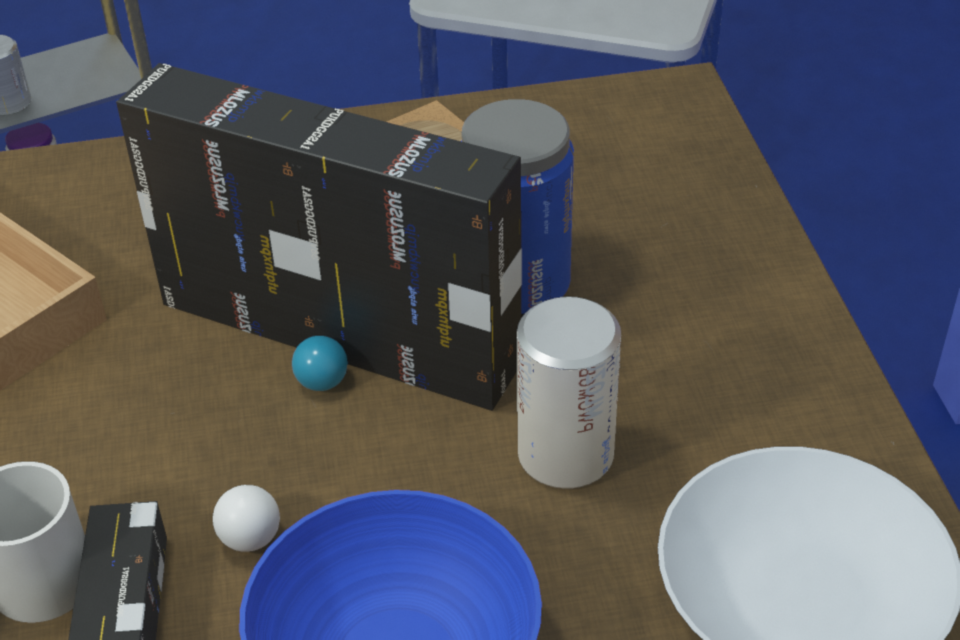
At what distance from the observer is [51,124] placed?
2.753 meters

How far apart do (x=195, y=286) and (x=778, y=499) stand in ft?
1.497

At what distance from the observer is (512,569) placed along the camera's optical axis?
882mm

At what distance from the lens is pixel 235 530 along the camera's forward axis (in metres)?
0.923

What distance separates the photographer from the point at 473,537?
0.904 meters

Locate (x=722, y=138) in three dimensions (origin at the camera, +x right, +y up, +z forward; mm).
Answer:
(212, 159, 1269)

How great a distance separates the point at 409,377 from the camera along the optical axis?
105.2cm

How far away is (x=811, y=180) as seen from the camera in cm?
257.5

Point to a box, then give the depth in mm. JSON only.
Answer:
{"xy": [331, 229], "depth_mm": 985}

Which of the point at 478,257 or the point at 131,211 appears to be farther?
the point at 131,211

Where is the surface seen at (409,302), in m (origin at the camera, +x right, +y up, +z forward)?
(-0.049, 0.012, 0.999)

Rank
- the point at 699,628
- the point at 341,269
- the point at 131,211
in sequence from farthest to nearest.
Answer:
the point at 131,211, the point at 341,269, the point at 699,628

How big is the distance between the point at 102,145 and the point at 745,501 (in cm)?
66.5

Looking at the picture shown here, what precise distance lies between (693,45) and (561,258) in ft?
3.531

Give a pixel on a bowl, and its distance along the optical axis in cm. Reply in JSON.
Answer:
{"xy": [807, 552], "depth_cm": 93.4}

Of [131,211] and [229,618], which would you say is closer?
[229,618]

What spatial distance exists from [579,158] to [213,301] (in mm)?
350

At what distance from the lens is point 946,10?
2.975 meters

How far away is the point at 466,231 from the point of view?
3.052 ft
